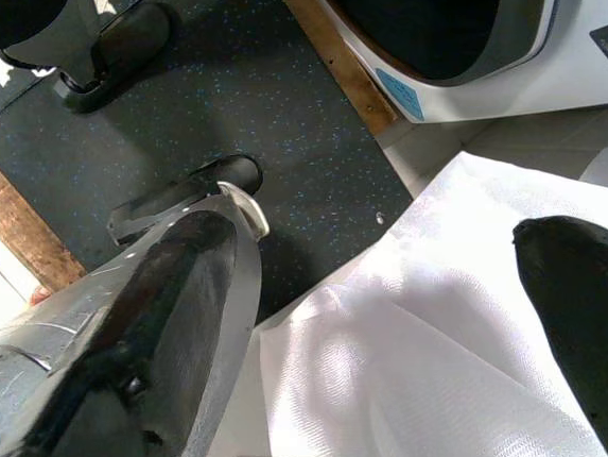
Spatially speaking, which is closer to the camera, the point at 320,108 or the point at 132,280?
the point at 132,280

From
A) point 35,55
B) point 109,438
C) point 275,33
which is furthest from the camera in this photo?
point 275,33

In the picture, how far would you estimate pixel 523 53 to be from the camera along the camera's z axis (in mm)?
256

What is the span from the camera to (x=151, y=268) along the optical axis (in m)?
0.07

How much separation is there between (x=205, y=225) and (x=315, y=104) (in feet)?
1.82

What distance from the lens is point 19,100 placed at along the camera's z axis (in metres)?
0.59

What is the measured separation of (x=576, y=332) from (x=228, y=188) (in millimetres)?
272

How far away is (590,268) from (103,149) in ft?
2.11

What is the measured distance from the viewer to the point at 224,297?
0.10 metres

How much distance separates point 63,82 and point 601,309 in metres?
0.65

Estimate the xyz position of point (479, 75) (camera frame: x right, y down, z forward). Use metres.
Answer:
(0.132, -0.115, 0.321)

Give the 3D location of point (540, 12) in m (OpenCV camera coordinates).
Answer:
(0.124, -0.113, 0.221)

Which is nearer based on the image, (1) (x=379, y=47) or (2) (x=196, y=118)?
(1) (x=379, y=47)

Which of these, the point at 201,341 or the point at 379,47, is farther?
the point at 379,47

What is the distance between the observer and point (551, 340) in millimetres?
92

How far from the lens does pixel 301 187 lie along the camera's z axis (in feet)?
2.09

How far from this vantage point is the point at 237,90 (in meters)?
0.61

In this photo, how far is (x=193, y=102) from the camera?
606 mm

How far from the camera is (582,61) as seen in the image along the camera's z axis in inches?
10.04

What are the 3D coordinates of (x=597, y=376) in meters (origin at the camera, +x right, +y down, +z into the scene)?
(0.052, 0.026, 0.076)

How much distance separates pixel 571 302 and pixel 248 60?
58.8cm

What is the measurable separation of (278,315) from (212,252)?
597mm

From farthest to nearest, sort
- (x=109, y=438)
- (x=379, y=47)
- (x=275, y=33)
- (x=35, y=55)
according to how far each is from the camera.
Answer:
1. (x=275, y=33)
2. (x=379, y=47)
3. (x=35, y=55)
4. (x=109, y=438)
